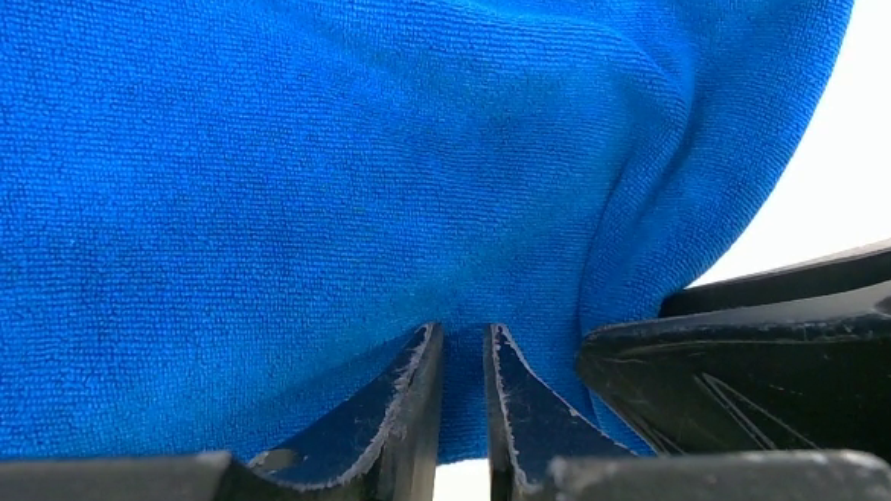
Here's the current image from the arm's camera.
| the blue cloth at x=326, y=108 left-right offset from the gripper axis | 2.9 centimeters to the left. |
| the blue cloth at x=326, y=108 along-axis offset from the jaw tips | 2.7 centimeters. |
